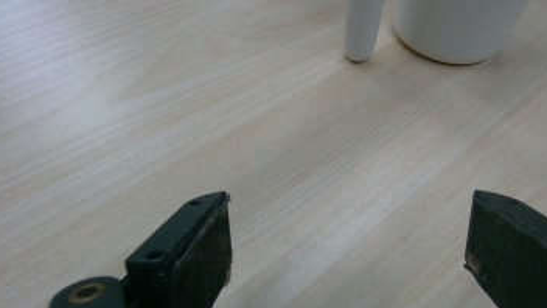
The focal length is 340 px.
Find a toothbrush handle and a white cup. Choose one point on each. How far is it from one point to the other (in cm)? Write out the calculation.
Toothbrush handle: at (361, 21), depth ≈ 17.5 cm
White cup: at (454, 30), depth ≈ 18.3 cm
Gap in the image plane ≈ 5.2 cm
Depth gap = 18.3 - 17.5 = 0.8 cm
Distance = sqrt(gap in the image plane^2 + depth gap^2) = sqrt(5.2^2 + 0.8^2) = 5.3 cm
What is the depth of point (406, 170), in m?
0.157
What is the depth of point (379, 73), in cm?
19.3
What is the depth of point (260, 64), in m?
0.191
